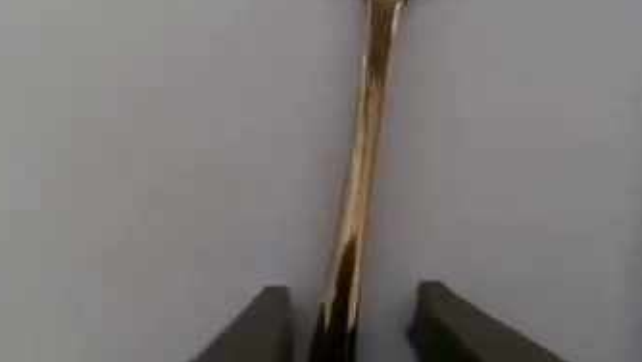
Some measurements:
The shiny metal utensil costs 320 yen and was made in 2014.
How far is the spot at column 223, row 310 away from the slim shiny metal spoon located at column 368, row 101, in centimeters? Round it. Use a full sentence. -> Going straight from the spot at column 223, row 310 to the slim shiny metal spoon located at column 368, row 101 covers 4 centimeters.
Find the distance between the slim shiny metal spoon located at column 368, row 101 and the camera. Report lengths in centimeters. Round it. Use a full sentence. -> The picture puts the slim shiny metal spoon located at column 368, row 101 at a depth of 10 centimeters.
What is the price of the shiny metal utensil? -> 320 yen
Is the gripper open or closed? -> It is open.
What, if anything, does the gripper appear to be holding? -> It does not appear to be holding anything.
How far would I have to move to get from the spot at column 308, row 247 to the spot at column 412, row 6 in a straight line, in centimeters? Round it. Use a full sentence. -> distance from the spot at column 308, row 247 to the spot at column 412, row 6 is roughly 5 centimeters
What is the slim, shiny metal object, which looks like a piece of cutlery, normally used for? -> It is normally used for eating or stirring food.
